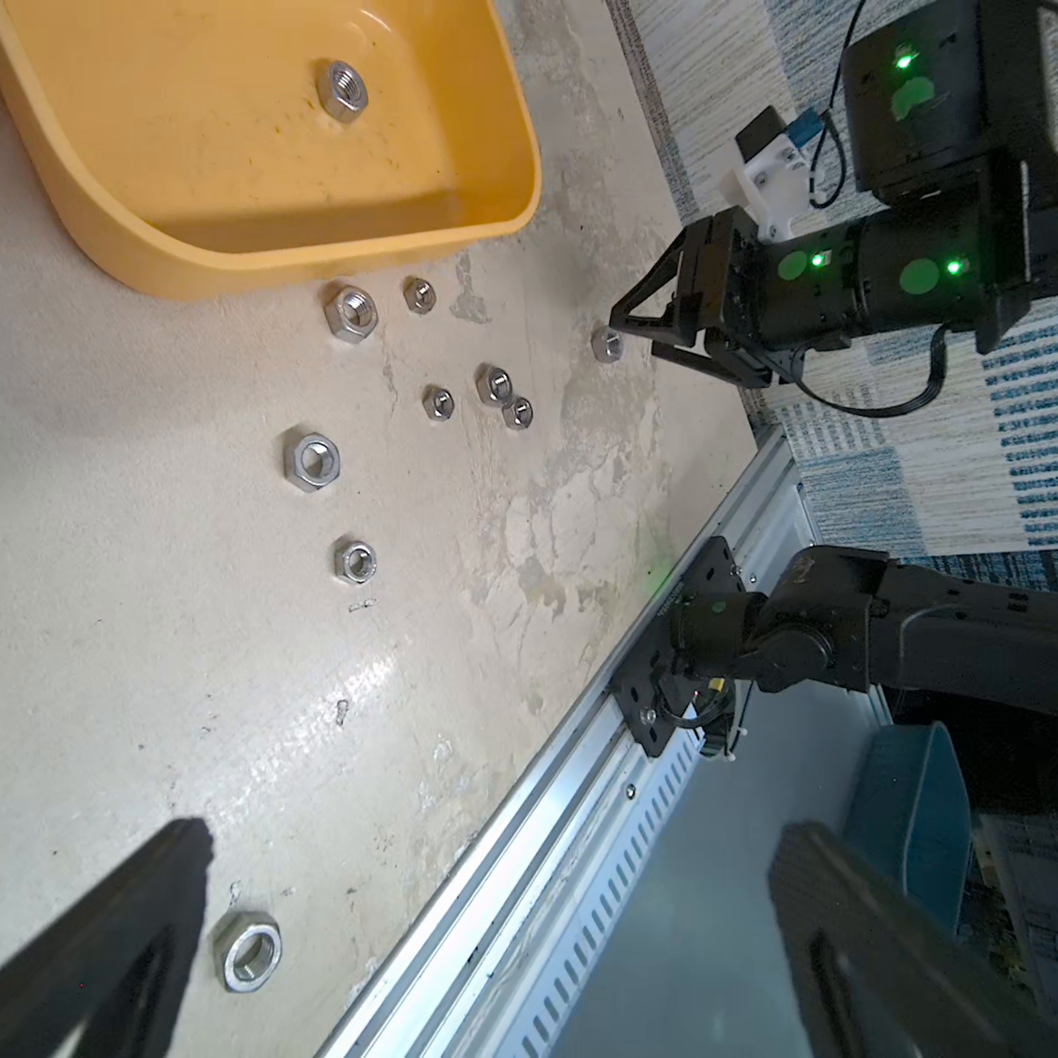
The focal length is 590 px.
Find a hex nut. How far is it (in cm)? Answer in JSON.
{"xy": [249, 938], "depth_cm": 24.9}
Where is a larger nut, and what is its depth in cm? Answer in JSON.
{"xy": [495, 387], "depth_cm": 37.7}
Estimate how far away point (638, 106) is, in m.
0.543
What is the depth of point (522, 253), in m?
0.414
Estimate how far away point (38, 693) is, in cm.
21.4
